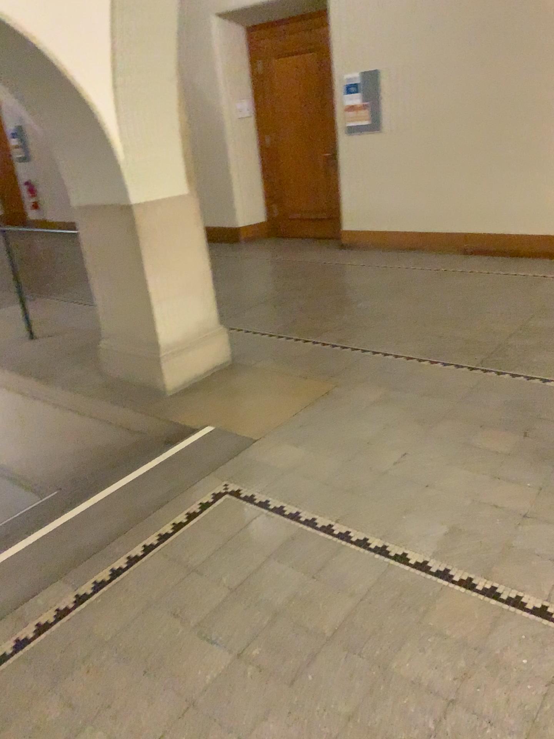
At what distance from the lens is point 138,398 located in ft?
12.6

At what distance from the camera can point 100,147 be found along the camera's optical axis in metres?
3.27

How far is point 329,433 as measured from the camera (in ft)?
10.2

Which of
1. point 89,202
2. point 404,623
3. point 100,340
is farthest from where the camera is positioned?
point 100,340

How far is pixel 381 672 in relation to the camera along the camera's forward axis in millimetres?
1771

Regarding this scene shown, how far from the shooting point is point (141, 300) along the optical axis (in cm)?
362

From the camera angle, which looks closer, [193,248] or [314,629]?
[314,629]

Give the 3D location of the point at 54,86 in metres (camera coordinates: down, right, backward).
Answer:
(-1.39, -1.11, -3.09)

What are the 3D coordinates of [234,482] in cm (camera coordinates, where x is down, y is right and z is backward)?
(55, -19, -279)

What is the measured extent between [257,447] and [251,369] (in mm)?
1022

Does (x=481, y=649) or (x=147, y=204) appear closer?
(x=481, y=649)

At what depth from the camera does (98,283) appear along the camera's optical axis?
12.6 feet

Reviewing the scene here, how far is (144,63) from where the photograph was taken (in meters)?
3.22

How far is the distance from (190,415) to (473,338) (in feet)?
6.47

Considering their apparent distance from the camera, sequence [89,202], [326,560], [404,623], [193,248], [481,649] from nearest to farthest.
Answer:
[481,649] → [404,623] → [326,560] → [89,202] → [193,248]

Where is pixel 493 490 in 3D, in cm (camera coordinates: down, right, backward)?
(53, 89, -251)

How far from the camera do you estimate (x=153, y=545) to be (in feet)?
7.95

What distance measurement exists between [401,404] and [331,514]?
39.8 inches

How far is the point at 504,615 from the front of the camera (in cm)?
191

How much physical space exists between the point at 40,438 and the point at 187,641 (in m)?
3.11

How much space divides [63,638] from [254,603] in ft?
2.09

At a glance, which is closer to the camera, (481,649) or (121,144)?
(481,649)

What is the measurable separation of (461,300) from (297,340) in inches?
58.0
